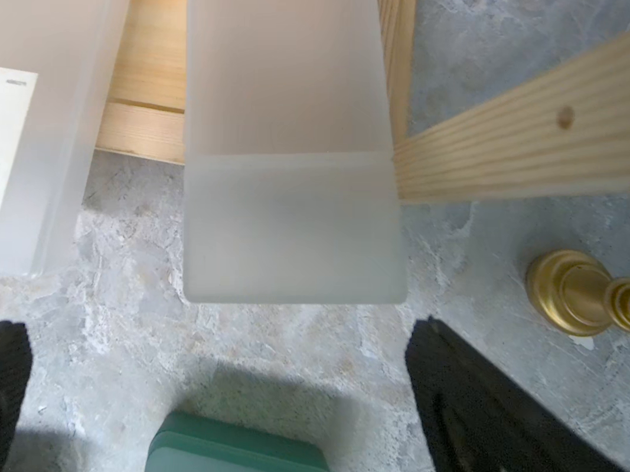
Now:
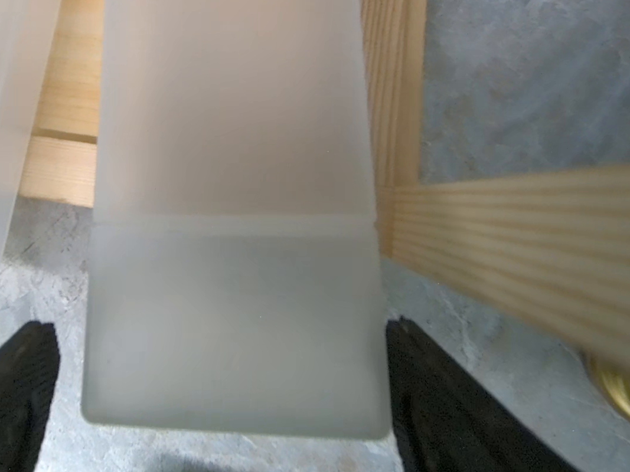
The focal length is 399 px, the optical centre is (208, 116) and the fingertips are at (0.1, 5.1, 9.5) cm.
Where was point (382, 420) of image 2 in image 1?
[401, 291]
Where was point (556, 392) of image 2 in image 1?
[505, 310]
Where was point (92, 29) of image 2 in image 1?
[153, 21]
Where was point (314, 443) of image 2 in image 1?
[320, 348]
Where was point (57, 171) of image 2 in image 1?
[127, 129]
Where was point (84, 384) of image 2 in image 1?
[185, 275]
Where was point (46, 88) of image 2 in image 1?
[118, 66]
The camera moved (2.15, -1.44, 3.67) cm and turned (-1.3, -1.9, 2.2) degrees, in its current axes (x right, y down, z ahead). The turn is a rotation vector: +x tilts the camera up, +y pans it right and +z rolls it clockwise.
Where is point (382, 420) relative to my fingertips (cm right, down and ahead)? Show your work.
Match in image 1: (401, 291)
Lens distortion: small
Corrected for the turn = (401, 291) rotated by (1.3, 1.9, -2.2) degrees = (422, 275)
Disparity in y = 275 - 420 = -145 px
Pixels from centre = 275 - 116 = 159 px
Depth = (focal length * move down - pixels from centre * move ahead) / disparity = (399 * (-1.44) - 159 * 3.67) / (-145) = (-574.56 - 583.53) / (-145) = -1158.09 / (-145) = 8.0 cm
Right of the camera: about 3.5 cm
Down from the camera: about 5.7 cm
From the fingertips = (right, down, depth) - fingertips = (3.5, 5.7, 8.0) - (0.1, 5.1, 9.5) = (3.4, 0.6, -1.5) cm
If I closed now, would that point be between the fingertips? maybe
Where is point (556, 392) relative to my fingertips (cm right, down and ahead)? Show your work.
Match in image 1: (505, 310)
Lens distortion: small
Corrected for the turn = (505, 310) rotated by (1.3, 1.9, -2.2) degrees = (530, 292)
Disparity in y = 292 - 392 = -100 px
Pixels from centre = 292 - 116 = 176 px
Depth = (focal length * move down - pixels from centre * move ahead) / disparity = (399 * (-1.44) - 176 * 3.67) / (-100) = (-574.56 - 645.92) / (-100) = -1220.48 / (-100) = 12.2 cm
Right of the camera: about 10.7 cm
Down from the camera: about 7.9 cm
From the fingertips = (right, down, depth) - fingertips = (10.7, 7.9, 12.2) - (0.1, 5.1, 9.5) = (10.6, 2.8, 2.7) cm
If I closed now, would that point be between the fingertips? no
